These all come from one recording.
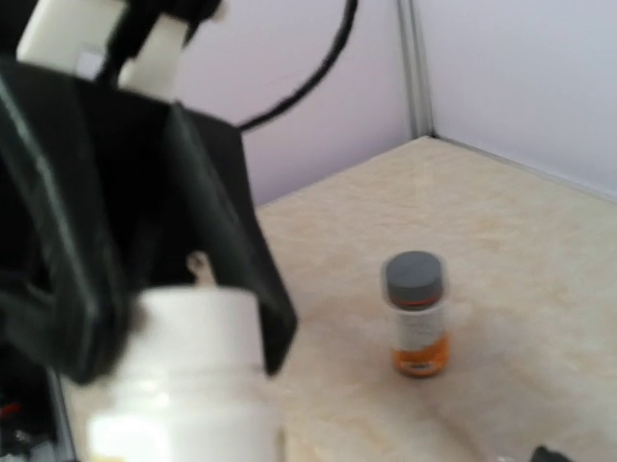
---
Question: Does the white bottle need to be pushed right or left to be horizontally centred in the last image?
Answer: right

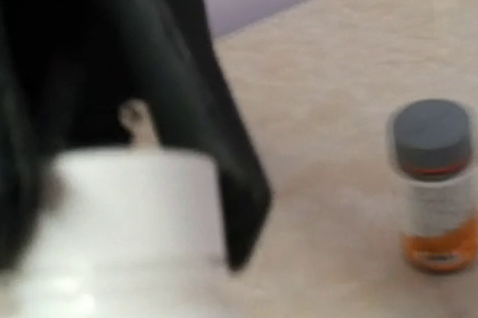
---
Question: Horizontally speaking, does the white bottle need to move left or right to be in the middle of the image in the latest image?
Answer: right

